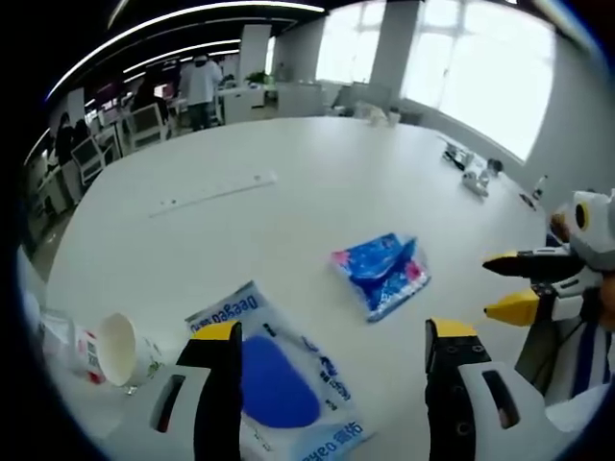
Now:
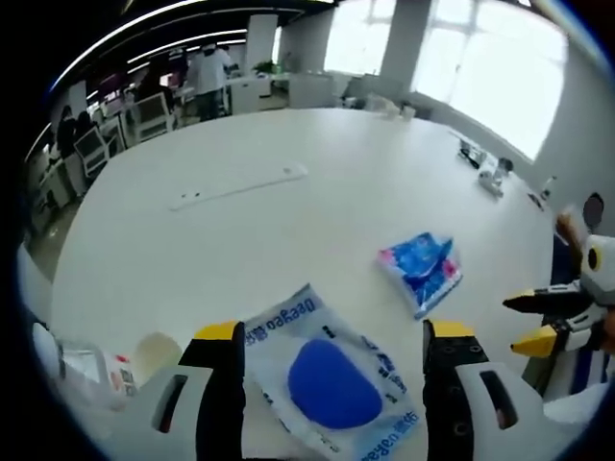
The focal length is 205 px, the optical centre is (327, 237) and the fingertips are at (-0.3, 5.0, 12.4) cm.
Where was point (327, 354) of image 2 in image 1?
[267, 353]
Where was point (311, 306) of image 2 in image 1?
[254, 304]
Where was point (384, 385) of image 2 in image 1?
[324, 390]
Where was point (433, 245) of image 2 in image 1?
[397, 246]
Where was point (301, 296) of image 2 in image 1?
[244, 292]
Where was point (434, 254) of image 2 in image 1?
[395, 255]
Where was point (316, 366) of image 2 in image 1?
[256, 363]
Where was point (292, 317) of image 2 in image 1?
[234, 312]
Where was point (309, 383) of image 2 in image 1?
[250, 380]
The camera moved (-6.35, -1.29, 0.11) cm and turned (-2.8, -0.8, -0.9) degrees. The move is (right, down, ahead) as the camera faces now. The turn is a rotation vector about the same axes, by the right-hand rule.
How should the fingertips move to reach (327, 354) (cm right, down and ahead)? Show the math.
Same point in image 1: (267, 353)
Lens distortion: too large to triangulate
Depth ≈ 18.8 cm
Right of the camera ≈ 0.0 cm
Down from the camera ≈ 12.2 cm
Offset = (right, down, depth) - fingertips = (0.0, 12.2, 18.8) - (-0.3, 5.0, 12.4) = (0.3, 7.2, 6.4) cm
If I closed now, would that point be between the fingertips? no
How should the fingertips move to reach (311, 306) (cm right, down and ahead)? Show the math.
Same point in image 1: (254, 304)
Lens distortion: too large to triangulate
Depth ≈ 21.7 cm
Right of the camera ≈ -1.7 cm
Down from the camera ≈ 7.7 cm
Offset = (right, down, depth) - fingertips = (-1.7, 7.7, 21.7) - (-0.3, 5.0, 12.4) = (-1.4, 2.7, 9.3) cm
If I closed now, would that point be between the fingertips? no
